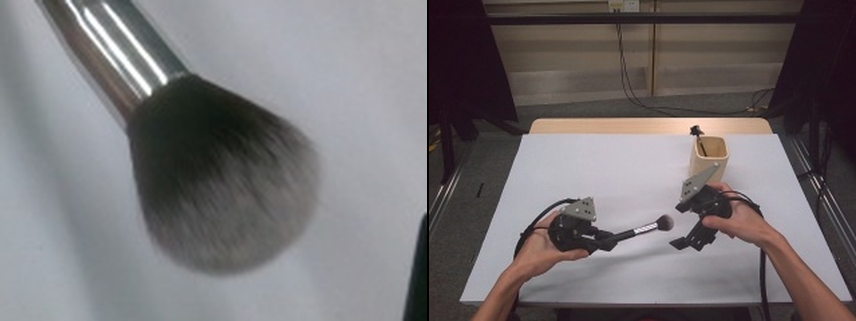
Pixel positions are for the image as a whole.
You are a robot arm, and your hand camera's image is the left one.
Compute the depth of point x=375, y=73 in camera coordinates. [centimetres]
About 22.4 centimetres.
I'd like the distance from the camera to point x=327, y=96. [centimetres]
About 21.9 centimetres.
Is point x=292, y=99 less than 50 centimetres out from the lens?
Yes.
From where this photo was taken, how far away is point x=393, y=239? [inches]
About 7.8 inches.
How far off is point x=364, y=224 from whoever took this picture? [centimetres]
About 20.0 centimetres.
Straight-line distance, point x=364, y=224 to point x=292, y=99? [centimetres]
About 5.0 centimetres.
